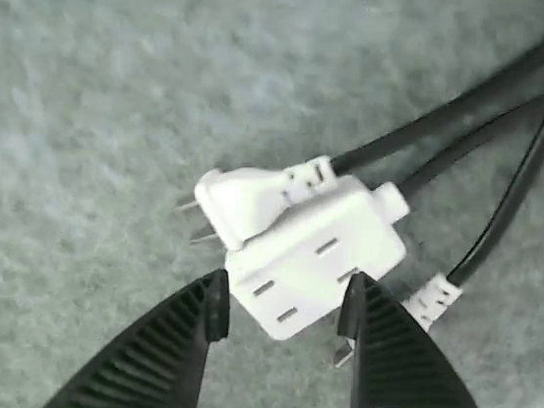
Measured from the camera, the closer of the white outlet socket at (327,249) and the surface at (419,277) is the white outlet socket at (327,249).
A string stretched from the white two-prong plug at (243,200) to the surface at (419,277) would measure 72 mm.
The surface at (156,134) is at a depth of 138 mm.
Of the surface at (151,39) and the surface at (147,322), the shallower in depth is the surface at (147,322).
